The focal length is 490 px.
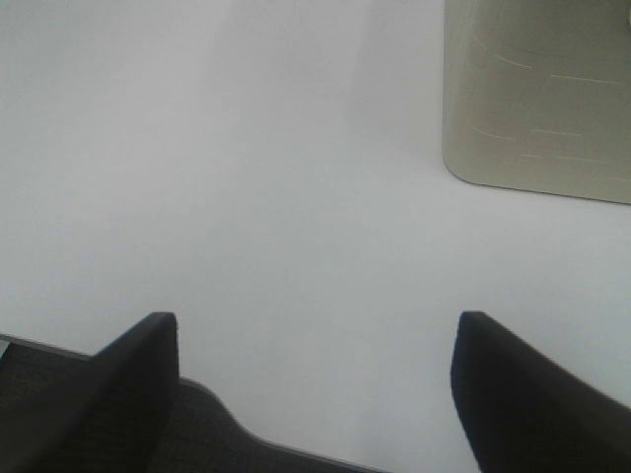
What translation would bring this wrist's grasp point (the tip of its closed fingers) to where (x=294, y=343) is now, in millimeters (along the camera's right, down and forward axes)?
(-15, 55, 221)

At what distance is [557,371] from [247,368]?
26.8 centimetres

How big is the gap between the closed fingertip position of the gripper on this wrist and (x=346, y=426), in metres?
0.22

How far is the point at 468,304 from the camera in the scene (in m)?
0.36

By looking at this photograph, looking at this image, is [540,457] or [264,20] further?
[264,20]

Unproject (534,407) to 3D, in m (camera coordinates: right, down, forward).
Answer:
(0.036, 0.031, 0.083)

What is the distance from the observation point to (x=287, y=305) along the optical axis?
1.172 ft

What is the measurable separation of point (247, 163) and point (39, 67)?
247mm

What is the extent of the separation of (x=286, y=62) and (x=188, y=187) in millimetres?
179

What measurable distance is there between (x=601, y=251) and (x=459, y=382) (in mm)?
329

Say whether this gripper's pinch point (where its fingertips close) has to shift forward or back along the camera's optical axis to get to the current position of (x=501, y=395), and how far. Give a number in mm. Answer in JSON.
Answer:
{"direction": "back", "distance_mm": 25}

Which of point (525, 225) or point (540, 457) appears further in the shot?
point (525, 225)

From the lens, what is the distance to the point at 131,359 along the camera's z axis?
92mm

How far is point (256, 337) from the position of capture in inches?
13.53

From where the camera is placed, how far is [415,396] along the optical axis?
0.32m

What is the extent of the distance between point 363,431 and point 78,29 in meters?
0.49

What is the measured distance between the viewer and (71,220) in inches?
15.61

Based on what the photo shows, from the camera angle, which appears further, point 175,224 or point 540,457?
point 175,224

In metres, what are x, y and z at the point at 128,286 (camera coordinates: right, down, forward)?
(-0.138, 0.049, 0.365)

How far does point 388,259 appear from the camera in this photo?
1.244 ft

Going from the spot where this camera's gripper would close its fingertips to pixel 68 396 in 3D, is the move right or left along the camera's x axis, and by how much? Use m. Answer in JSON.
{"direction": "left", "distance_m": 0.040}

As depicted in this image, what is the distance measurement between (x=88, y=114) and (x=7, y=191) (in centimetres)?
10.0

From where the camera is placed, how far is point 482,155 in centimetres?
38.8

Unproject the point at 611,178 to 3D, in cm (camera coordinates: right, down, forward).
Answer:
(23.2, -3.2, 39.1)

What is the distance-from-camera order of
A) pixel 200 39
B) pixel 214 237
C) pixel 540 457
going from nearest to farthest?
pixel 540 457 < pixel 214 237 < pixel 200 39

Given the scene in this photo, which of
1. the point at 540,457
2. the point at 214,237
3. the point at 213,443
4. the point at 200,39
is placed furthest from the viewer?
the point at 200,39

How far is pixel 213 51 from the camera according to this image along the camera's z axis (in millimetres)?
514
